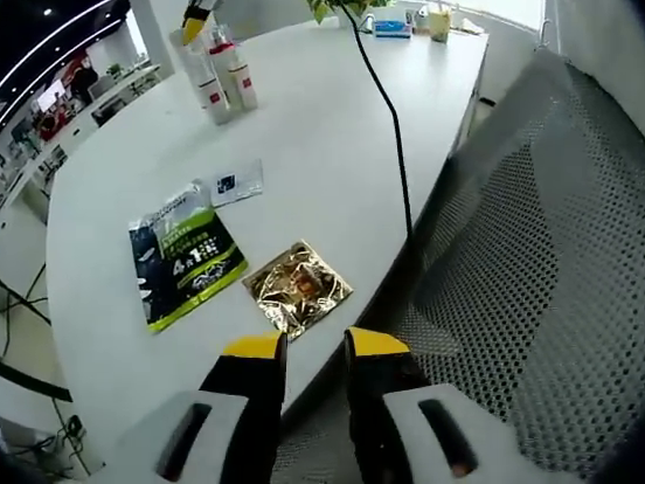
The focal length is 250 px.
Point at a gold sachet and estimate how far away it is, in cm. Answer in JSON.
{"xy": [298, 288], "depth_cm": 18.2}
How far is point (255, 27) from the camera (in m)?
2.43
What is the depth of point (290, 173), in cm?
26.6
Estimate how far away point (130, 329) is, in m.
0.17
